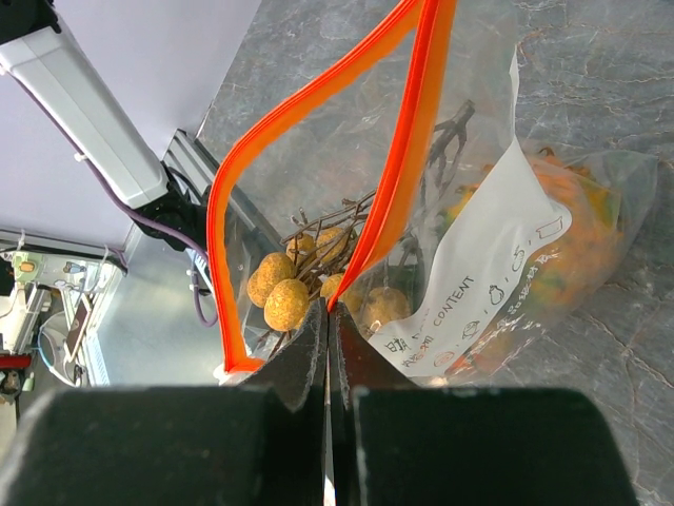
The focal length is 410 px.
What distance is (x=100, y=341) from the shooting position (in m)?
0.874

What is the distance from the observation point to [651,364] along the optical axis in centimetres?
26.1

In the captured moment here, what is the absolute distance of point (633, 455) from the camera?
25.9 cm

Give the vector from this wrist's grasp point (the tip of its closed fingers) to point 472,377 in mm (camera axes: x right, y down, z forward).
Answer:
(112, 78, 179)

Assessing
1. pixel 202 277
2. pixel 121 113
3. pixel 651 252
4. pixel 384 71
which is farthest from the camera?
pixel 202 277

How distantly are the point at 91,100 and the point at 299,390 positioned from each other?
1.369 feet

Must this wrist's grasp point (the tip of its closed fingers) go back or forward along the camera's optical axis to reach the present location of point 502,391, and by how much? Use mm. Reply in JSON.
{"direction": "back", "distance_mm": 115}

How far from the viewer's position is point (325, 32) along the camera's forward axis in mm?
543

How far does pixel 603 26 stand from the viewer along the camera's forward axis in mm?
315

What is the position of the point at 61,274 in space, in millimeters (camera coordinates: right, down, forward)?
(-551, 41, 822)

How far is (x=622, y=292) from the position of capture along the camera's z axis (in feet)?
0.910

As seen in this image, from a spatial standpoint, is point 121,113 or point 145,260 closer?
point 121,113

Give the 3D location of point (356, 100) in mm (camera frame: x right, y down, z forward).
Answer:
(25, -180, 481)

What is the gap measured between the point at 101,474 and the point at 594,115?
0.372 m

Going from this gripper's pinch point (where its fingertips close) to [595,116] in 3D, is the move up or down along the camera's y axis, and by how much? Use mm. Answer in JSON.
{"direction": "up", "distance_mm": 125}

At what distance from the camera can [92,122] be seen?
1.301ft

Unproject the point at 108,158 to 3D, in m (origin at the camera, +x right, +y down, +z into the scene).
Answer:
(-0.236, -0.100, 0.427)

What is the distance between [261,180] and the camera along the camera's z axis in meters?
0.580

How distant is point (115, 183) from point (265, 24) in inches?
14.66

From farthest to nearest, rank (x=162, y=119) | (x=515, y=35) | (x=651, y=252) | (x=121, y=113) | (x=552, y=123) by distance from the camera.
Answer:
(x=162, y=119) > (x=121, y=113) > (x=515, y=35) > (x=552, y=123) > (x=651, y=252)

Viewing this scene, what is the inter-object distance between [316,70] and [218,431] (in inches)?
22.53

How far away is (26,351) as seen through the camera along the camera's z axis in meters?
1.288

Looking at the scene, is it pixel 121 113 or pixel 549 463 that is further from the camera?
pixel 121 113

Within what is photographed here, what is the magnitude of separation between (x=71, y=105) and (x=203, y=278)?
314 millimetres

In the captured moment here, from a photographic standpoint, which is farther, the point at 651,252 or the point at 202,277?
the point at 202,277

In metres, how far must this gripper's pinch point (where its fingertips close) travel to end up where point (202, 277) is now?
0.530

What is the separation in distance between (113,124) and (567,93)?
1.361 feet
